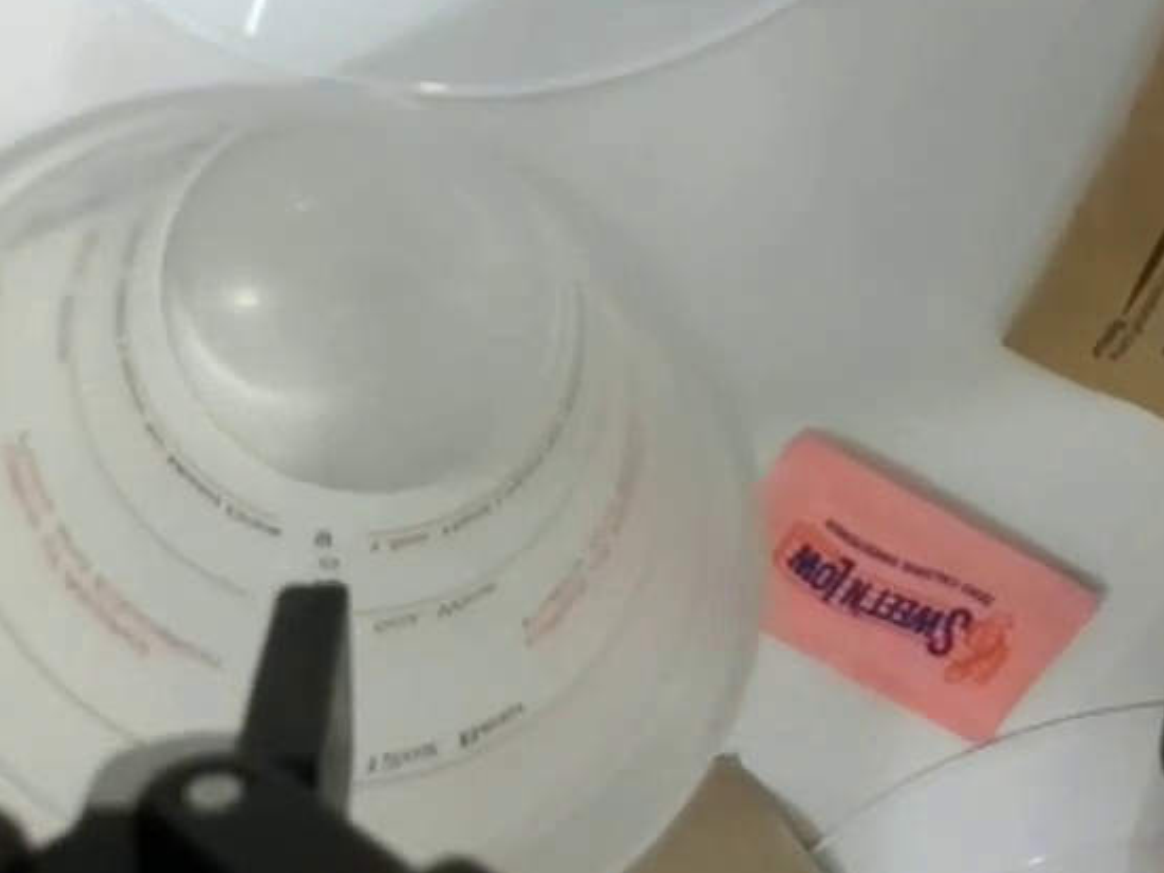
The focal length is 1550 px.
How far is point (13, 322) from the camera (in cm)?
24.8
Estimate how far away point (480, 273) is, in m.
0.25
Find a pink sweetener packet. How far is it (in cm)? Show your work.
Pixel: (909, 599)
Opposite edges: (765, 517), (1043, 674)
Apparent span = √((1043 - 765)² + (674 - 517)²) = 319 px
Physical span ≈ 5.7 cm
Distance = focal length × physical span / apparent span = 1550 × 5.7 / 319 = 27.7 cm
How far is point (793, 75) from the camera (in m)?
0.24
